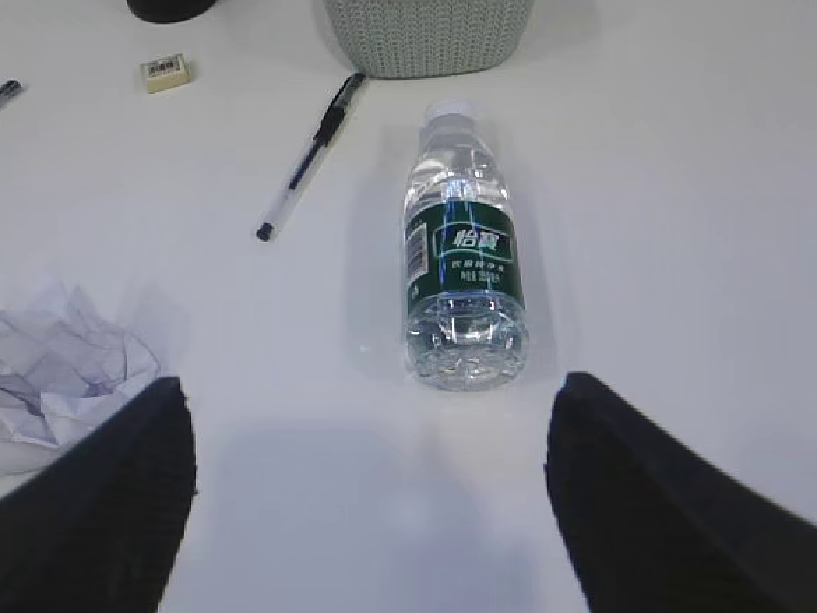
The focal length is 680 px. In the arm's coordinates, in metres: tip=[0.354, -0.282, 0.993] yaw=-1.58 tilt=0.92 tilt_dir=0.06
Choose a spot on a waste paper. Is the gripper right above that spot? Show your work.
Waste paper: pixel (28, 376)
Going straight down, the gripper lands at: (401, 535)
Gap right in the image ≈ -0.173 m
Gap up in the image ≈ 0.069 m
Image right, in the arm's axes = (cos(yaw), sin(yaw)) = (cos(-1.58), sin(-1.58)) = (-0.009, -1.000)
Image up, in the arm's axes = (-sin(yaw), cos(yaw)) = (1.000, -0.009)
Move = gap right × image right + gap up × image up = -0.173 × (-0.009, -1.000) + 0.069 × (1.000, -0.009) = (0.071, 0.172) m
Target = tip + move = (0.354, -0.282) + (0.071, 0.172) = (0.425, -0.110) m
Distance to move = √(0.071² + 0.172²) = 0.186 m
Lined up (within 0.02 m)? 0.186 ≥ 0.02, so no
